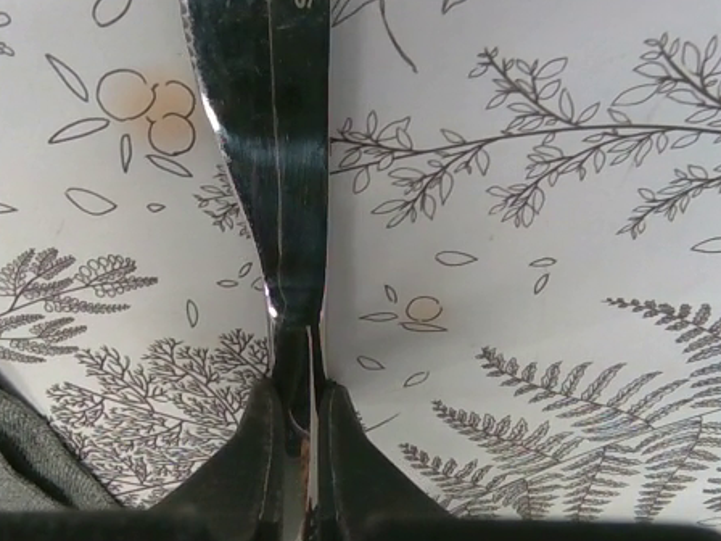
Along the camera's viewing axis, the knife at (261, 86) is 4.0 inches out.
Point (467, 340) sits 5.7 inches from the camera.
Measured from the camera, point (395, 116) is 4.4 inches away.
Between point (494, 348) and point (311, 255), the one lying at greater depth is point (494, 348).
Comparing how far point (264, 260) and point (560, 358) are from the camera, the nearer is point (264, 260).
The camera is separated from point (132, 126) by 4.3 inches.
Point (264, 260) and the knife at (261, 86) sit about 1.4 inches from each other.
